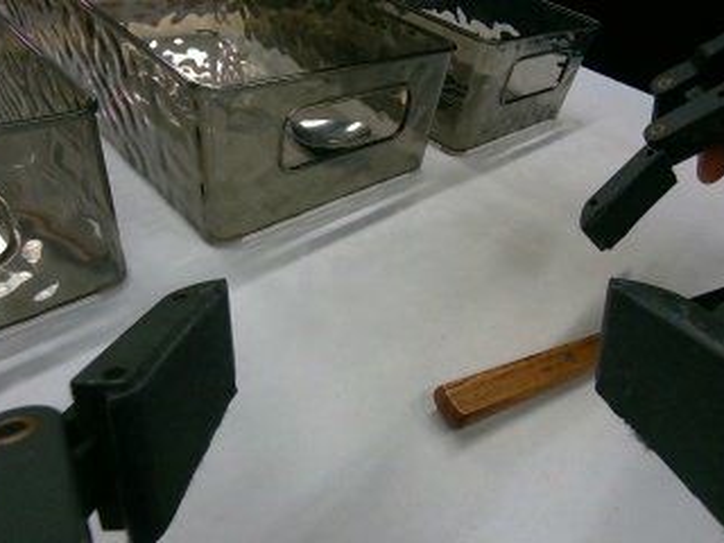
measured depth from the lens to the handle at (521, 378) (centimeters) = 18.4
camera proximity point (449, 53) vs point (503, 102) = point (449, 53)
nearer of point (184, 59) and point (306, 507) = point (306, 507)
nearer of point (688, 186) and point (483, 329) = point (483, 329)
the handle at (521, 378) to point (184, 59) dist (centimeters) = 35.0
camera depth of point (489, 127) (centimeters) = 34.2
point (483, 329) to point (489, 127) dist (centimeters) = 18.2
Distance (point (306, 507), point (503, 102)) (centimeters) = 28.7
